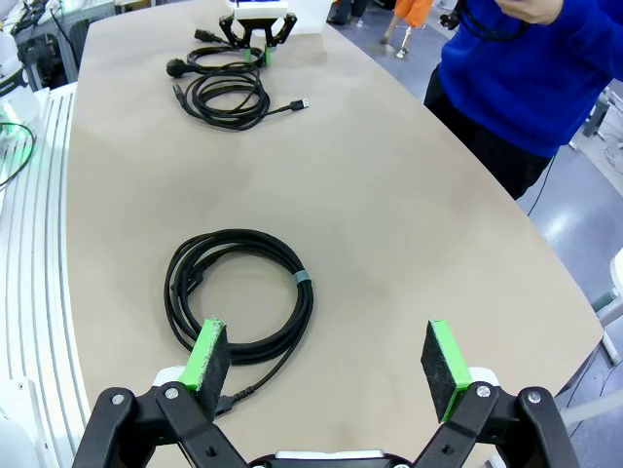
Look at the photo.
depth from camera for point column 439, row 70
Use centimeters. About 80.1 cm.
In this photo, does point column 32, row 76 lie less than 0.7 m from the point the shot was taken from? No.
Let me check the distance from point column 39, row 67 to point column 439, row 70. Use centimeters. About 243.9 cm.
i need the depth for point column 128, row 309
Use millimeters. About 311 mm.
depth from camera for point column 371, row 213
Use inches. About 16.6 in.
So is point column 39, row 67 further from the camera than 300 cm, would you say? No.
